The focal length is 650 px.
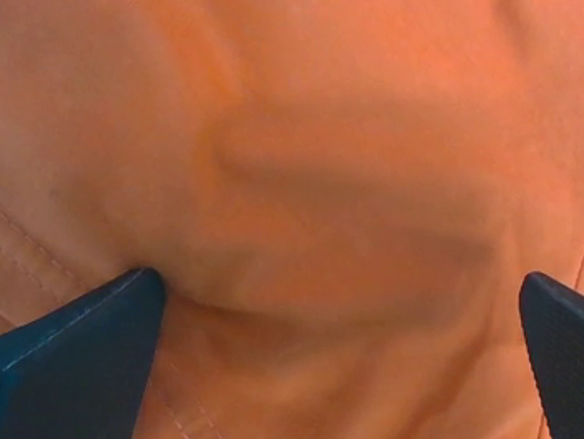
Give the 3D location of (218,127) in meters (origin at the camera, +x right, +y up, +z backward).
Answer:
(-0.015, 0.020, -0.140)

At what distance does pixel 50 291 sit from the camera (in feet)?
0.469

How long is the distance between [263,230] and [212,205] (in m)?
0.013

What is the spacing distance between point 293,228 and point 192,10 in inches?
2.00

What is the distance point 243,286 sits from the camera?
14.7cm

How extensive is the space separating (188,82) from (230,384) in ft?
0.233

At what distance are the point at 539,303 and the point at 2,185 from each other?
11.2 centimetres

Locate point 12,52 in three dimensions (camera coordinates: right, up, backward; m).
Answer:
(-0.054, 0.033, -0.130)

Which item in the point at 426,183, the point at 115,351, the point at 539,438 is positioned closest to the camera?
the point at 115,351

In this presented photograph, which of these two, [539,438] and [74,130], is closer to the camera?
[74,130]

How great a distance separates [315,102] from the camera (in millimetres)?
140

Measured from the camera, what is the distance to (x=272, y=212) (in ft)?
0.476

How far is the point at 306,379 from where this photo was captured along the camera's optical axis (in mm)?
158

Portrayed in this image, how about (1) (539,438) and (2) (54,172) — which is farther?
(1) (539,438)

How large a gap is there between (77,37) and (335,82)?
0.172 feet

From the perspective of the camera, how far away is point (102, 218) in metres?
0.140

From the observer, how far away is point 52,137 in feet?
0.439

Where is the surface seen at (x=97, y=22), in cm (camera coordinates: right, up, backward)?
(-3.8, 3.9, -13.0)

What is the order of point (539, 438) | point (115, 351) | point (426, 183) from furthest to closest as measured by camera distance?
point (539, 438)
point (426, 183)
point (115, 351)

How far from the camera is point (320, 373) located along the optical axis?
0.158 m

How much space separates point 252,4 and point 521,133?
68mm

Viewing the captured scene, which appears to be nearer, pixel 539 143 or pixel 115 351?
pixel 115 351

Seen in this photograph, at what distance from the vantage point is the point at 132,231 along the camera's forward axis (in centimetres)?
14.1
